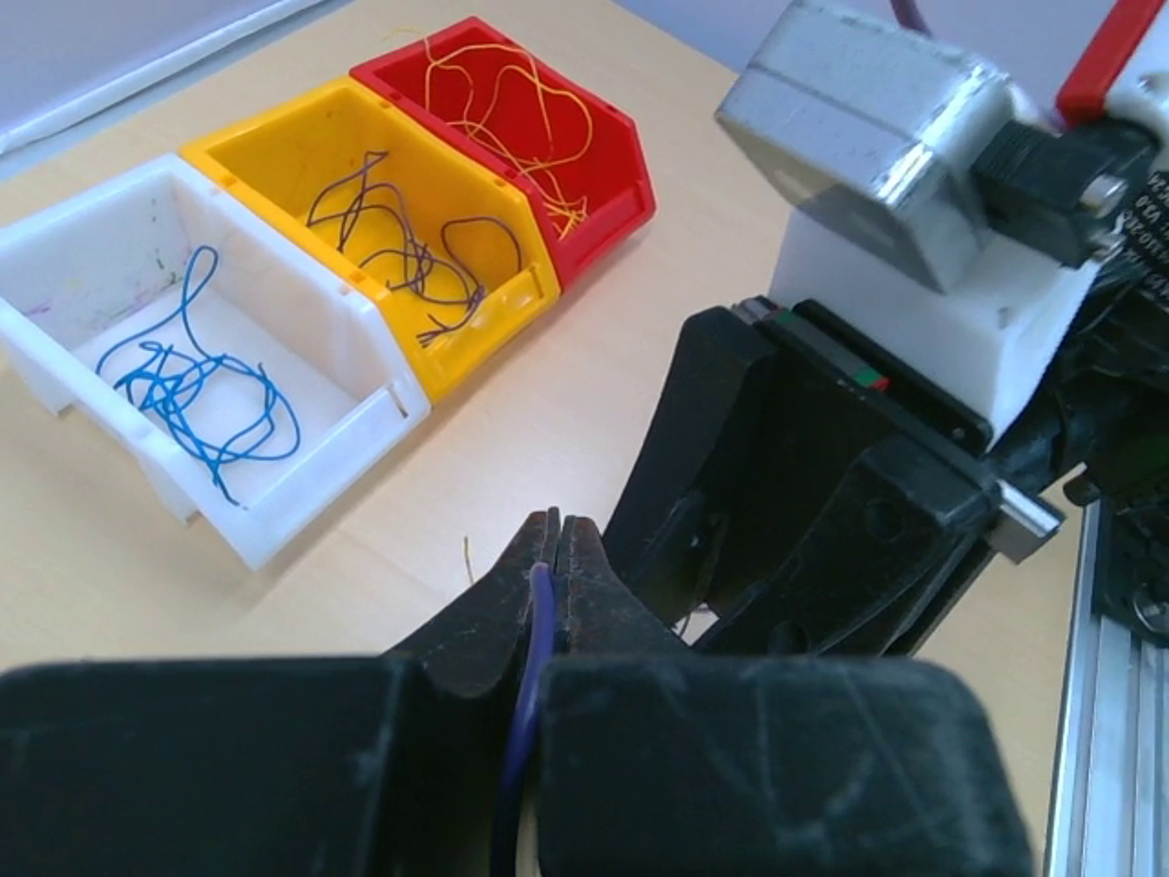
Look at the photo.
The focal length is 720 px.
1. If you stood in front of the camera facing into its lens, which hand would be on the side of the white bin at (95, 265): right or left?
right
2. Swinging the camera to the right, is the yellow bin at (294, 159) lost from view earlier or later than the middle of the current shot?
earlier
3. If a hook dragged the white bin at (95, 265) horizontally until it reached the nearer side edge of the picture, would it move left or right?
left
